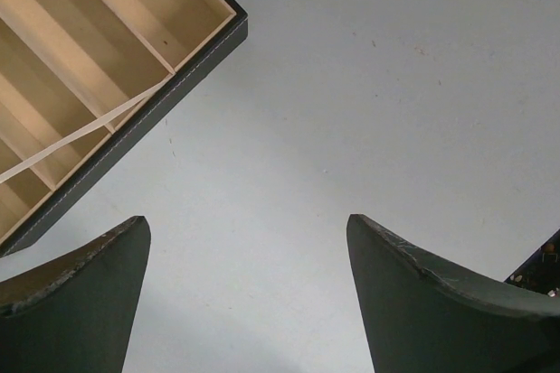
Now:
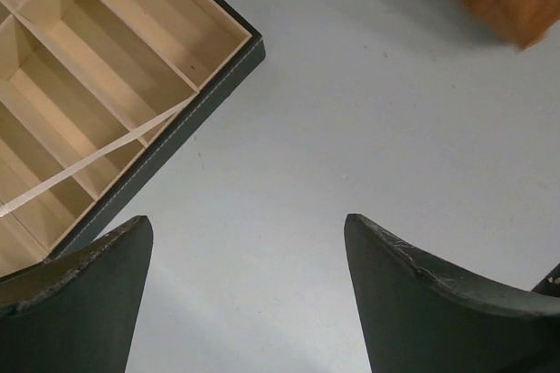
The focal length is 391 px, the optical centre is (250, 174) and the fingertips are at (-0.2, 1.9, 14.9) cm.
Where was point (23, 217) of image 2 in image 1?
out of view
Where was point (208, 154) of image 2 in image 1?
[180, 141]
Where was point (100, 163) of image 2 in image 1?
[62, 151]
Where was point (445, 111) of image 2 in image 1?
[430, 107]
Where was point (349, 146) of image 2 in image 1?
[332, 138]
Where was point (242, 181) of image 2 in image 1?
[217, 171]
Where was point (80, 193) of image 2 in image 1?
[36, 183]
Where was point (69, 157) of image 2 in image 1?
[19, 138]
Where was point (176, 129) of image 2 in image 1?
[147, 114]
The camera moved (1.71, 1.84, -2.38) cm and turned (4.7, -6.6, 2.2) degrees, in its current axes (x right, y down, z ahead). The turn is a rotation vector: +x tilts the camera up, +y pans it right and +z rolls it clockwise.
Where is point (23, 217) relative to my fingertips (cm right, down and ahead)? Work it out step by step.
In image 1: out of view, so can't triangulate
Depth ≈ 32.2 cm
Right of the camera ≈ -18.9 cm
Down from the camera ≈ 3.5 cm
From the fingertips = (right, down, depth) - fingertips = (-18.9, 3.5, 32.2) - (-0.2, 1.9, 14.9) = (-18.7, 1.6, 17.3) cm
Is that point where the fingertips would close? no
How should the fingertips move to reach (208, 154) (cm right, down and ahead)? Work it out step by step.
In image 1: (180, 141)
Lens distortion: small
With the camera's turn undone = (180, 141) rotated by (-4.7, 6.6, -2.2) degrees = (225, 175)
Shift in y = 175 - 154 = 21 px
Pixels from centre = 175 - 174 = 1 px
Depth = (focal length × move down - pixels from centre × move ahead) / shift = (391 × 1.84 - 1 × (-2.38)) / 21 = (719.44 - (-2.38)) / 21 = 721.82 / 21 = 34.4 cm
Right of the camera = (x - centre x) × depth / focal length = (208 - 250) × 34.4 / 391 = -3.7 cm
Down from the camera = (y - centre y) × depth / focal length = (154 - 174) × 34.4 / 391 = -1.8 cm
From the fingertips = (right, down, depth) - fingertips = (-3.7, -1.8, 34.4) - (-0.2, 1.9, 14.9) = (-3.5, -3.7, 19.5) cm
Is that point where the fingertips would close? no
